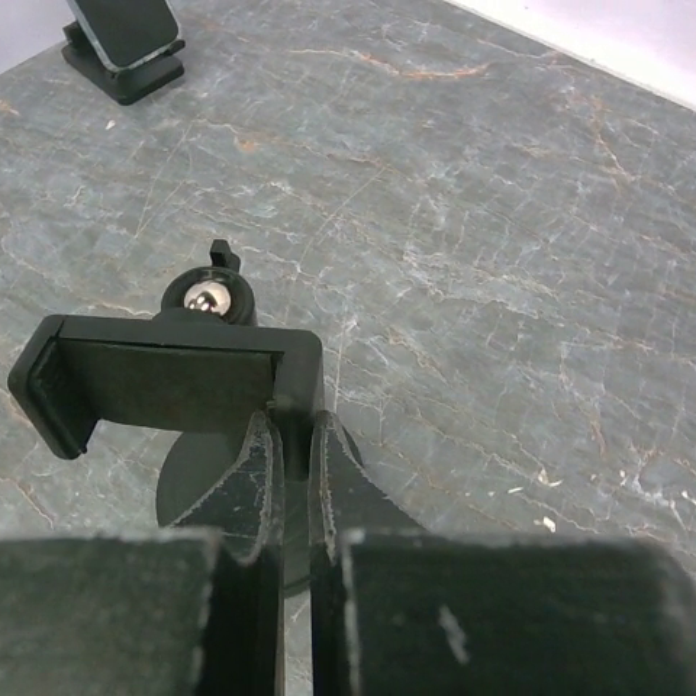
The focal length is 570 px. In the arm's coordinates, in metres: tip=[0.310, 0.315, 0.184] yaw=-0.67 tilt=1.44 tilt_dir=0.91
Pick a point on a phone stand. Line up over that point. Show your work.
Phone stand: at (129, 86)
Spot straight below the gripper: (301, 428)
Offset right in the picture ≈ -0.157 m
Offset up in the picture ≈ 0.393 m
Picture right, in the arm's axes = (cos(yaw), sin(yaw)) = (cos(-0.67), sin(-0.67)) = (0.784, -0.621)
Picture up, in the arm's axes = (-sin(yaw), cos(yaw)) = (0.621, 0.784)
Move = offset right × picture right + offset up × picture up = -0.157 × (0.784, -0.621) + 0.393 × (0.621, 0.784) = (0.121, 0.406) m
New position = tip + move = (0.310, 0.315) + (0.121, 0.406) = (0.431, 0.721) m
Length of the move = √(0.121² + 0.406²) = 0.424 m
Lined up before the move (within 0.02 m)? 0.424 ≥ 0.02, so no
